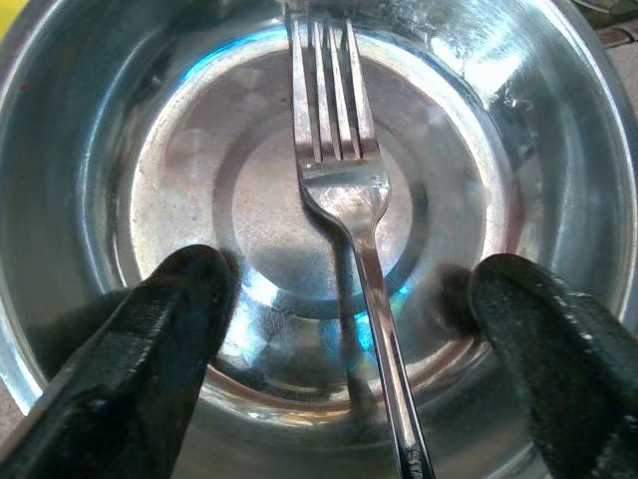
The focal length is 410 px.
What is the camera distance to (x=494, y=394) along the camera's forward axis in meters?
0.10

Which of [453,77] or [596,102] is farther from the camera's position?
[453,77]

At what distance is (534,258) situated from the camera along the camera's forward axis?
122 millimetres

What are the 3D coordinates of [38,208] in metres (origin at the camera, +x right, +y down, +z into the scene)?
(-0.065, -0.007, 0.091)

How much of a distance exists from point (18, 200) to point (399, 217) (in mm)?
96

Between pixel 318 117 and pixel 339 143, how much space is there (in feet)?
0.03

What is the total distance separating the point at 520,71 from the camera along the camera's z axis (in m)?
0.12

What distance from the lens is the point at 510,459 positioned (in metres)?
0.08

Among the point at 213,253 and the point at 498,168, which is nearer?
the point at 213,253

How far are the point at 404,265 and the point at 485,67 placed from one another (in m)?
0.07

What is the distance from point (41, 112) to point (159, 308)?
0.192 feet

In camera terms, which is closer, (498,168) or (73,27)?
(73,27)

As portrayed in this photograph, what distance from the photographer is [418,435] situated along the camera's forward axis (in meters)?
0.07

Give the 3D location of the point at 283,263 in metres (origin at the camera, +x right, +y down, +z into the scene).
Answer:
(-0.011, 0.008, 0.115)

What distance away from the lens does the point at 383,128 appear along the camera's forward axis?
0.13 metres

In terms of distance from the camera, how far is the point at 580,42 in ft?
0.35

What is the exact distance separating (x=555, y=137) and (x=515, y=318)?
2.60 inches

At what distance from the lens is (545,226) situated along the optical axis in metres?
0.12

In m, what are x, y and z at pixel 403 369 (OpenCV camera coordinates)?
(0.017, 0.028, 0.084)

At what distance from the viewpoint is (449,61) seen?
13.0cm
